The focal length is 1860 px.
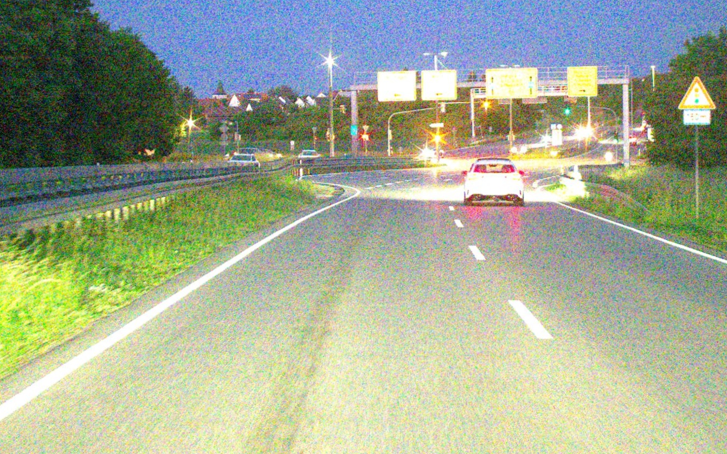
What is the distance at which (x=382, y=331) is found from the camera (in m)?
16.2

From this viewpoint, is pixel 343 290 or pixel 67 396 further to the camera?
pixel 343 290

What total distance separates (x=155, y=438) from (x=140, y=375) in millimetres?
2768

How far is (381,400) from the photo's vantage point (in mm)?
11629

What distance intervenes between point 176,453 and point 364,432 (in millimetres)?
1274

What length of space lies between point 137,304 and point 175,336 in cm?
322

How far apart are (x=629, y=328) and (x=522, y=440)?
6623 mm

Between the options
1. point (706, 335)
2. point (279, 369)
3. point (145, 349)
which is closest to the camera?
point (279, 369)

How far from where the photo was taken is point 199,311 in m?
18.1

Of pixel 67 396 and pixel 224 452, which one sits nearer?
pixel 224 452

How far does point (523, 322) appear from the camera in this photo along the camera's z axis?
1715 centimetres

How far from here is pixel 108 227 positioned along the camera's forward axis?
99.8 ft

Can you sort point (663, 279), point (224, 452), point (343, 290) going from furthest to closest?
point (663, 279) > point (343, 290) > point (224, 452)

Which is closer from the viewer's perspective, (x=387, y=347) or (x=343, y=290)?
(x=387, y=347)

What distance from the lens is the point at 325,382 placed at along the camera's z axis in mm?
12529

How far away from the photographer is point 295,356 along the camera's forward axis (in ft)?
46.4

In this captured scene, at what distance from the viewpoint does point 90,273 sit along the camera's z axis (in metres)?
20.2

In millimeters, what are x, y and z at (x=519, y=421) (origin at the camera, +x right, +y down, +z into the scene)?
(903, 1117, 10763)

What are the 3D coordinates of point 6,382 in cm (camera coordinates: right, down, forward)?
(-238, 103, 1245)

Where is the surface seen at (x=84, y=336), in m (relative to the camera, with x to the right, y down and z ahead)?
(-2.33, 0.91, 15.61)

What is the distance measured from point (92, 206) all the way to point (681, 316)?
11028 mm

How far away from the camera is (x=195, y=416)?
1088cm

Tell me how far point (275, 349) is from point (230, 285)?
6835mm
